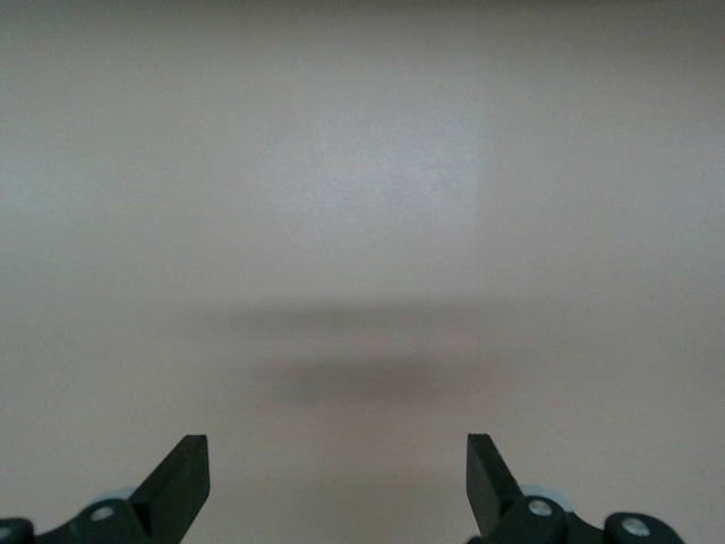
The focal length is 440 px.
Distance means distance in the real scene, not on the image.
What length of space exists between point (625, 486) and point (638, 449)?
0.051 metres

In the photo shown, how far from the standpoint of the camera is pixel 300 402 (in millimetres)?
543

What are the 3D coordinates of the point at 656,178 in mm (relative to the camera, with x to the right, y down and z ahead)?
(341, -116, 511)

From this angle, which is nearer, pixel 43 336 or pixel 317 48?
pixel 317 48

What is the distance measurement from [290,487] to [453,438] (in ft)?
0.706

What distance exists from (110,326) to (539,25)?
62.2 cm

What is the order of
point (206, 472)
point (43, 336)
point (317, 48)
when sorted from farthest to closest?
point (43, 336) → point (317, 48) → point (206, 472)

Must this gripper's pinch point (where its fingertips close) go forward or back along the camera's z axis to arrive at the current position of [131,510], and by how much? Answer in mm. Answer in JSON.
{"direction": "back", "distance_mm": 57}

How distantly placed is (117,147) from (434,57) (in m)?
0.387

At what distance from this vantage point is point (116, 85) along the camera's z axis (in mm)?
510

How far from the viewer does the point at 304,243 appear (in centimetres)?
52.4

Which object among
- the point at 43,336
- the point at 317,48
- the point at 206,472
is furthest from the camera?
the point at 43,336

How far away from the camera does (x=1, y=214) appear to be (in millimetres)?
527

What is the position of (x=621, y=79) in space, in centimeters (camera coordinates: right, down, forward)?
(29.4, -22.7, 50.1)

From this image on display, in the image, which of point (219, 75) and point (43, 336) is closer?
point (219, 75)

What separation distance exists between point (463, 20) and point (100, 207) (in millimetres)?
480

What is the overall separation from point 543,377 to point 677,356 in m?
0.166

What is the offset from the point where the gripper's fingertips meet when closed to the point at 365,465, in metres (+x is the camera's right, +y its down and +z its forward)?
(0.009, 0.174, 0.384)

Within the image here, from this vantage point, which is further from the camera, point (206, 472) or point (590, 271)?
point (590, 271)

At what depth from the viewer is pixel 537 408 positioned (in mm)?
539

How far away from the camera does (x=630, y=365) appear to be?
20.95 inches

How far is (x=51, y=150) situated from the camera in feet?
1.701

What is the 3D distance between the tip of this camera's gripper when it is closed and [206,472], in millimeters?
47

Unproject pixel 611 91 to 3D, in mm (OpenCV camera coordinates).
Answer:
(283, -214, 502)

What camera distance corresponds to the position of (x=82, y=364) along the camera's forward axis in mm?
543

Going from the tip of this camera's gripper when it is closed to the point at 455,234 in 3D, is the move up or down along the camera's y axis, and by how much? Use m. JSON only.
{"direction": "up", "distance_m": 0.113}

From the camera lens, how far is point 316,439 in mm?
546
